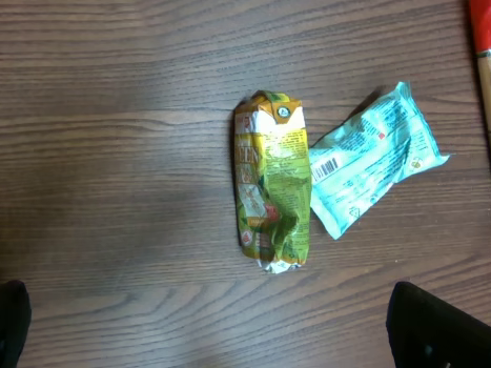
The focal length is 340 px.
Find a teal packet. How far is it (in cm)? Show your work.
Position in the image: (381, 148)
Edge pixels: (343, 123), (389, 188)
Span in pixels = sqrt((389 - 343)^2 + (188 - 123)^2) = 80 px
Real span ≈ 7.0 cm
Distance = focal length * real span / span in pixels = 340 * 7.0 / 80 = 29.8 cm
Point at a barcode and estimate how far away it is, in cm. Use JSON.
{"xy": [326, 168], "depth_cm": 29.4}
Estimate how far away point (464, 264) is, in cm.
35.1
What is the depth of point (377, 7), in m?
0.305
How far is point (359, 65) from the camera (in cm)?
30.9
